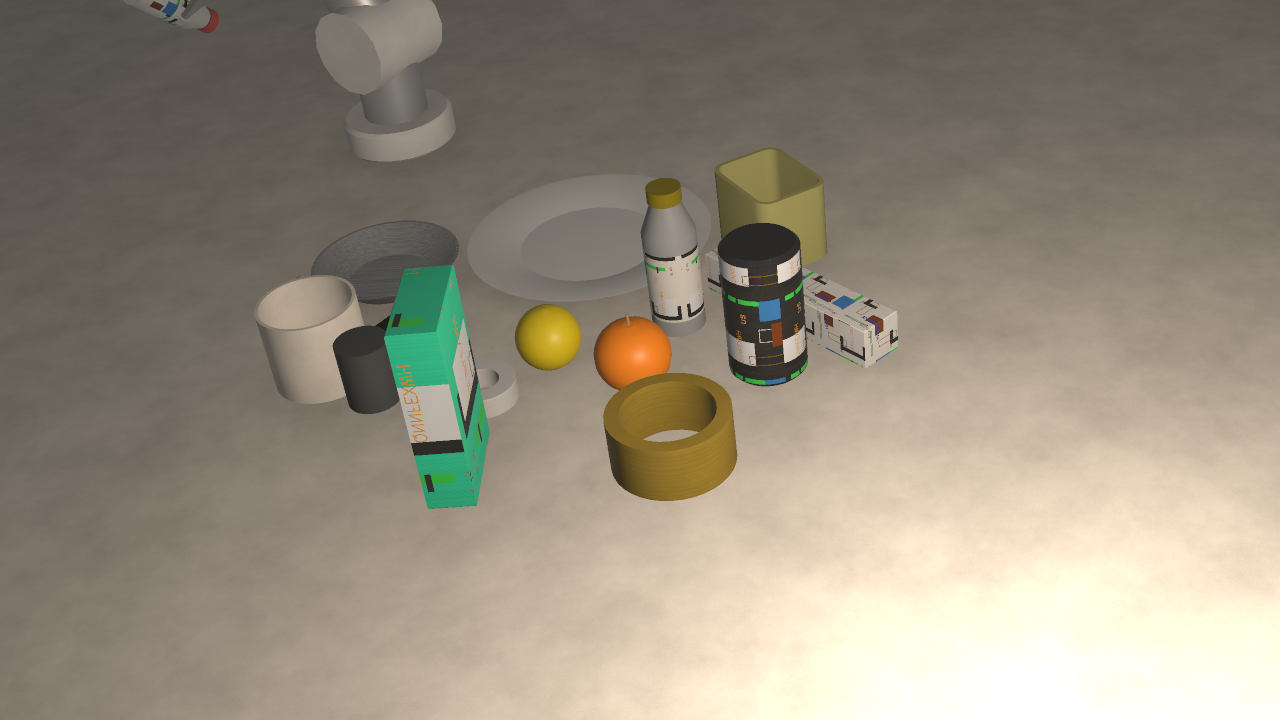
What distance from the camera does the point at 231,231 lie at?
5.258ft

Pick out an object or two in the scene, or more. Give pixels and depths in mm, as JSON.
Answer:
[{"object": "plate", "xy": [572, 239], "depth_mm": 1499}]

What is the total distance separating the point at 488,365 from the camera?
131.2cm

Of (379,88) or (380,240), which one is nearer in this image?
(380,240)

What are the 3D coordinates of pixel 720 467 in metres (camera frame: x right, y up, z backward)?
(0.061, -0.081, -1.170)

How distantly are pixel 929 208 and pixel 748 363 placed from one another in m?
0.322

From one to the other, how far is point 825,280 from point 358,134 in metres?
0.612

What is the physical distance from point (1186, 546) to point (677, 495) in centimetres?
36.4

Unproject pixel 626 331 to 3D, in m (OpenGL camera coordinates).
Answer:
(-0.011, 0.023, -1.258)

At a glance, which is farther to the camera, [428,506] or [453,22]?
[453,22]

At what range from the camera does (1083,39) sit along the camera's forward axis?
5.708 feet

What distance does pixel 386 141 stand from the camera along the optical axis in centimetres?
166.9

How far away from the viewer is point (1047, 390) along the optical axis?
1226 millimetres

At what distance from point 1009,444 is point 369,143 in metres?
0.819

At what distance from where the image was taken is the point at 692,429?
4.054ft

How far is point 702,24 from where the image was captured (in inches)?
74.78

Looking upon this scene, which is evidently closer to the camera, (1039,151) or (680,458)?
(680,458)

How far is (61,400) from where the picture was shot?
1.379 m
